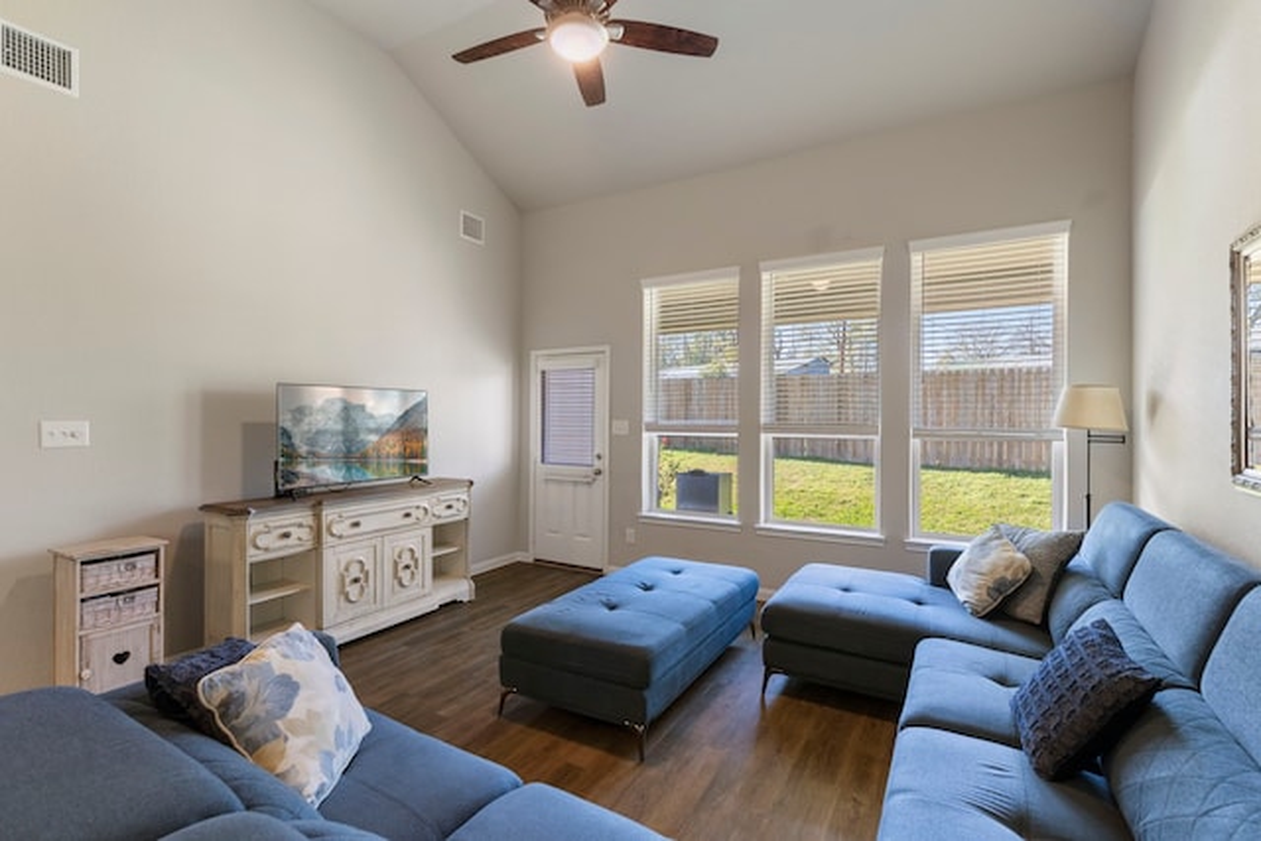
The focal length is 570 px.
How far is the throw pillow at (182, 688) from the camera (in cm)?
132.9
